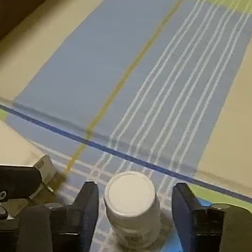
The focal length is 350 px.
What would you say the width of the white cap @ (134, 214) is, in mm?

I'd put it at 26 mm.

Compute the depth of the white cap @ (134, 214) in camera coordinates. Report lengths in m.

0.155 m or so.

